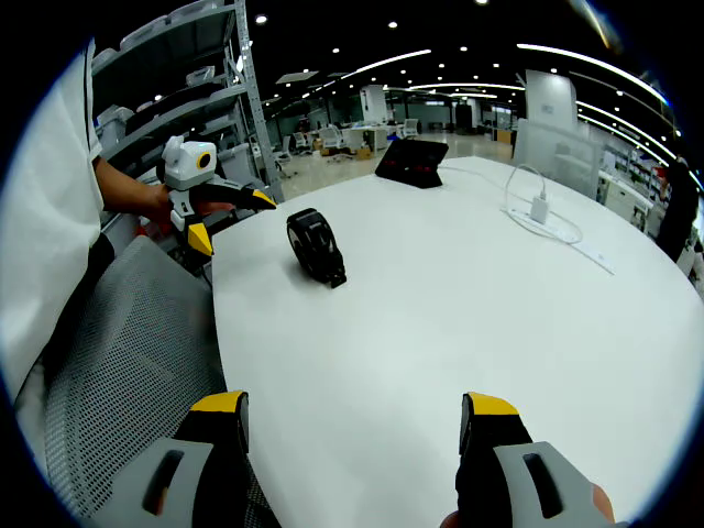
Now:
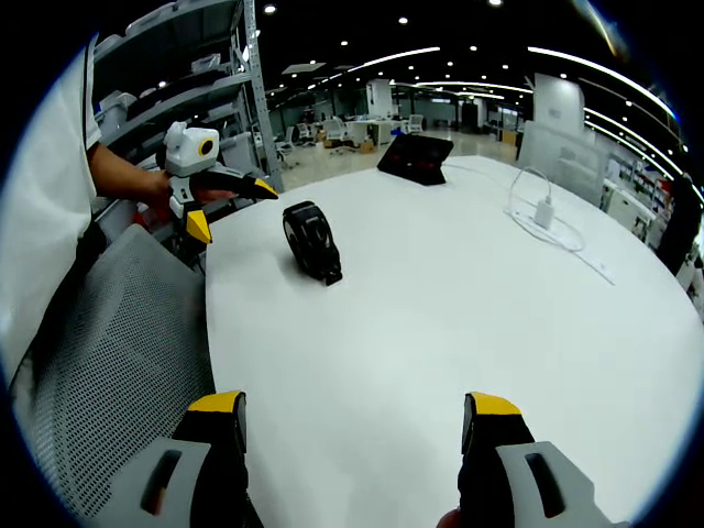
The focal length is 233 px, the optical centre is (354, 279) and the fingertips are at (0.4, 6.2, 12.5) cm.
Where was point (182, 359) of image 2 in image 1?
[193, 365]
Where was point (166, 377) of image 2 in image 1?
[179, 383]
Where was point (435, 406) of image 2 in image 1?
[435, 407]
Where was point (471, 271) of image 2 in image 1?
[469, 268]
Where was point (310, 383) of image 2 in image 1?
[316, 382]
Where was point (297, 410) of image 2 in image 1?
[302, 410]
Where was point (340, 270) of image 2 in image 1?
[344, 273]
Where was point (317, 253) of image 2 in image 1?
[321, 258]
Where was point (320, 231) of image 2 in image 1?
[324, 236]
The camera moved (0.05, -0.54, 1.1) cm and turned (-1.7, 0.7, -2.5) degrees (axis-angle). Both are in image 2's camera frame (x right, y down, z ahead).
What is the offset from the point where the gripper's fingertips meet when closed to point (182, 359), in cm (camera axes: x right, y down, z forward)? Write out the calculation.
Match in image 1: (193, 365)
Lens distortion: too large to triangulate
Depth ≈ 20.6 cm
Right of the camera ≈ -20.2 cm
Down from the camera ≈ 9.3 cm
From the fingertips = (right, down, depth) - fingertips = (-20.2, 9.3, 20.6) - (0.4, 6.2, 12.5) = (-20.6, 3.1, 8.1) cm
If I closed now, would that point be between the fingertips? no
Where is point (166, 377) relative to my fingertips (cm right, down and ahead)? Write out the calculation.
Match in image 1: (179, 383)
Lens distortion: too large to triangulate
Depth ≈ 16.7 cm
Right of the camera ≈ -19.5 cm
Down from the camera ≈ 10.2 cm
From the fingertips = (right, down, depth) - fingertips = (-19.5, 10.2, 16.7) - (0.4, 6.2, 12.5) = (-19.9, 4.0, 4.2) cm
If I closed now, would that point be between the fingertips? no
